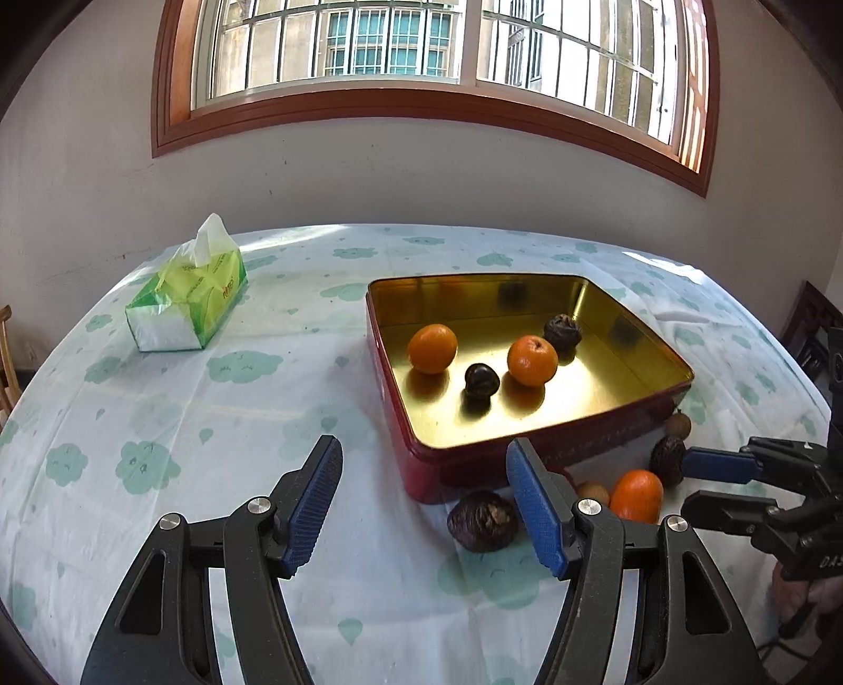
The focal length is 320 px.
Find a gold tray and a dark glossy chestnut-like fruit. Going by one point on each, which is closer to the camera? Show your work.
Gold tray: pixel (621, 364), depth ≈ 27.7 cm
Dark glossy chestnut-like fruit: pixel (481, 379), depth ≈ 22.0 cm
Comparison: 22.0 < 27.7
Closer to the camera: dark glossy chestnut-like fruit
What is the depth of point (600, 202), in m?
0.66
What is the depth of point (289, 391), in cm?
22.4
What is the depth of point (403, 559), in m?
0.14
